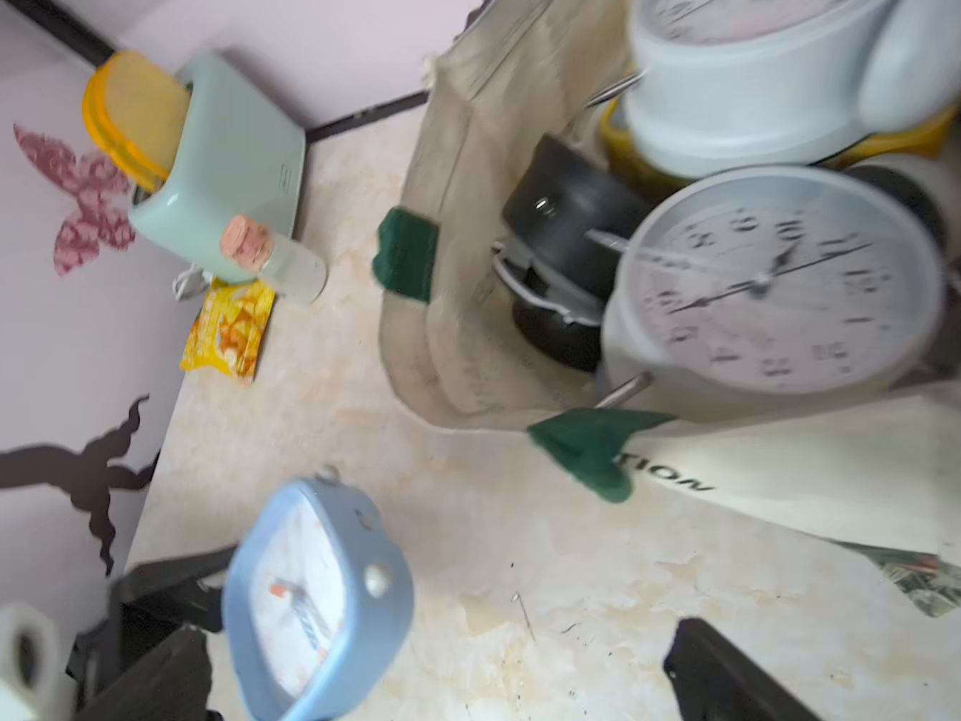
Prompt: In the left-right direction, how far is the alarm clock at column 788, row 62 from the fingers (centimetres)? A rough figure will do. Reply in plain English.
Response: The arm's lateral step to align the jaws with the alarm clock at column 788, row 62 is 12 cm to the right.

Prompt: Distance from the jaw tips to the alarm clock at column 788, row 62 along the approach axis (centimetres)? A rough figure will do. Reply in plain English.
Response: For the fingertips to be even with the alarm clock at column 788, row 62, the arm must advance 14 cm.

Prompt: Identify whether the end effector should move up or down in the wrist image to point at the alarm clock at column 788, row 62. Reply in plain English.
Response: Aiming the end effector at the alarm clock at column 788, row 62 requires, in the camera image, a move up.

